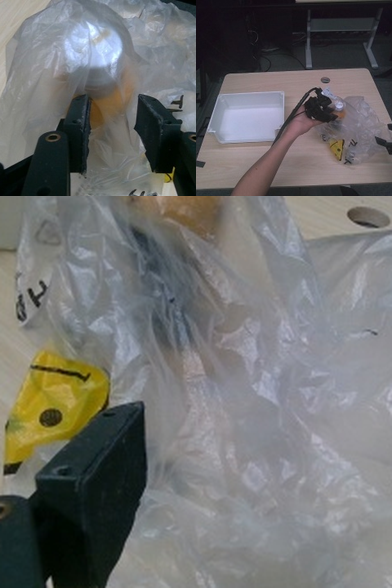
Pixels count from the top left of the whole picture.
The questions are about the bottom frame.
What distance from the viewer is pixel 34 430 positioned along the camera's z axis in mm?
223

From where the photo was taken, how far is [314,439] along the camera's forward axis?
22.4 cm

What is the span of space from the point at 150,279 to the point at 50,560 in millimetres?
162

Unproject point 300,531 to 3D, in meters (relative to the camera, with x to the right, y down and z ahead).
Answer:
(0.054, 0.072, 0.193)

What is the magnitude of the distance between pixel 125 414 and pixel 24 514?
3.4 centimetres

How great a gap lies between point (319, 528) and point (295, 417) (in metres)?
0.07

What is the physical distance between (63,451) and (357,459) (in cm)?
18.3

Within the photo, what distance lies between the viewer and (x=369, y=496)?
7.87 inches

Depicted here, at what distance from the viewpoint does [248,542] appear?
190 millimetres

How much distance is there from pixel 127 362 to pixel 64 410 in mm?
49

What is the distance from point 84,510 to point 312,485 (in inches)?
6.58

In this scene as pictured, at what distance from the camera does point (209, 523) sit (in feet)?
0.66

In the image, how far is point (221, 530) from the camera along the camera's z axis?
0.20 metres

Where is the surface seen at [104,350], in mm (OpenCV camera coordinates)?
(-51, -23, 224)

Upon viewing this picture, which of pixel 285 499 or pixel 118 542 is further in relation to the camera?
pixel 285 499

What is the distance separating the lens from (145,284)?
0.678ft

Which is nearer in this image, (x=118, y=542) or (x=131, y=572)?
(x=118, y=542)

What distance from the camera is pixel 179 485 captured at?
217 mm

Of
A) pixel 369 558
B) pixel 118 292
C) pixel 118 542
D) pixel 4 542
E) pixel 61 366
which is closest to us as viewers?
pixel 4 542

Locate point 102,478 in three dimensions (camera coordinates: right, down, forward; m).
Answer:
(-0.017, 0.016, 0.073)

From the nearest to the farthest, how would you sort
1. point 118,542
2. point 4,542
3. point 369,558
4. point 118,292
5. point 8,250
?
point 4,542 → point 118,542 → point 369,558 → point 118,292 → point 8,250

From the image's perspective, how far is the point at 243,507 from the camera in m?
0.21

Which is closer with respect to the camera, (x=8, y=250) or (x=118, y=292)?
(x=118, y=292)
